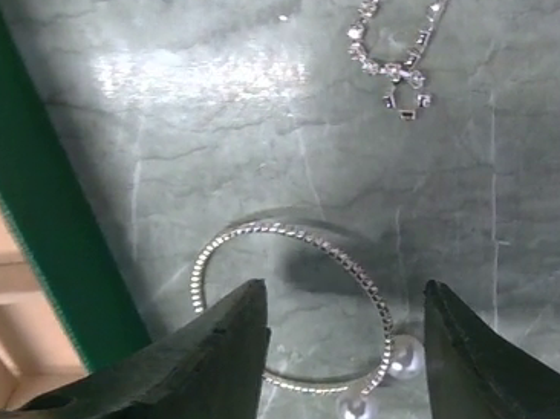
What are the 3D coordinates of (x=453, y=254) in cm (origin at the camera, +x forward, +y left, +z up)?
(14.2, -4.2, -1.1)

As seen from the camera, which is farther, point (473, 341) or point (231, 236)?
point (231, 236)

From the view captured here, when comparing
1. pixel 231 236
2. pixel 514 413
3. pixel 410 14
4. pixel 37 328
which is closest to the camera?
pixel 514 413

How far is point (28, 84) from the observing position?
0.150 metres

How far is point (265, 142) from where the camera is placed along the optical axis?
142mm

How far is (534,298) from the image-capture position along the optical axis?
5.58 inches

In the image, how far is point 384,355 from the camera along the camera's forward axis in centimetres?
16.3

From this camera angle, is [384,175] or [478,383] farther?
[384,175]

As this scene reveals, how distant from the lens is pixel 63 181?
0.158 m

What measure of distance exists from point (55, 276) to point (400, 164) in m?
0.087

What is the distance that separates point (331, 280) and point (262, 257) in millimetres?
19

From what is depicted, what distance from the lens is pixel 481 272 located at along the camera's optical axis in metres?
0.143

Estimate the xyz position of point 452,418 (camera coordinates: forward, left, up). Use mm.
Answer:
(100, -30, -36)

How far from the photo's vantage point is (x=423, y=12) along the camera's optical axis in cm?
11.8

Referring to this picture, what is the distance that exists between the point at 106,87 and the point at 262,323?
66 millimetres

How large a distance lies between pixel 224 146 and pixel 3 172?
48mm

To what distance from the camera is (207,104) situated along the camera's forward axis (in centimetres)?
14.2

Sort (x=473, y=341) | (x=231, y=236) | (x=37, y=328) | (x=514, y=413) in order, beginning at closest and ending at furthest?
(x=514, y=413) → (x=473, y=341) → (x=231, y=236) → (x=37, y=328)

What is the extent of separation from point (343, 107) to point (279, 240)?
0.040m

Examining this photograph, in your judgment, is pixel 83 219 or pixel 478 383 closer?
pixel 478 383

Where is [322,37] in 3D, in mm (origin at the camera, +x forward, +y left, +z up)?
(126, -9, 36)

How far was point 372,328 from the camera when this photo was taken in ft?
0.526

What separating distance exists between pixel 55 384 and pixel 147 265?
2.12 inches
